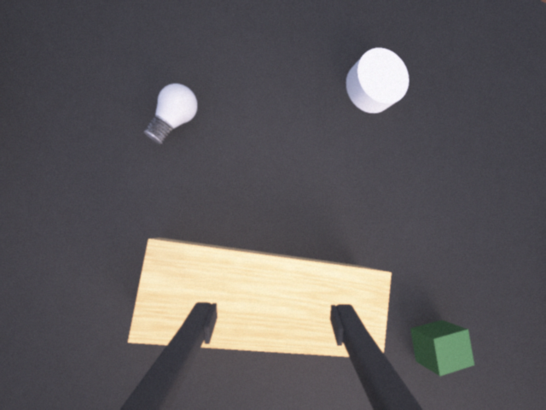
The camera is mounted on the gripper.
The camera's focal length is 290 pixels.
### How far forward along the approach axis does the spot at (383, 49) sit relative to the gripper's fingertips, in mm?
136 millimeters

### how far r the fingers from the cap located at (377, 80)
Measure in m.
0.198 meters

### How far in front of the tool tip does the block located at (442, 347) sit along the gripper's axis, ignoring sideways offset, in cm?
5.7 centimeters

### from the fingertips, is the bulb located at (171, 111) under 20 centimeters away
Yes

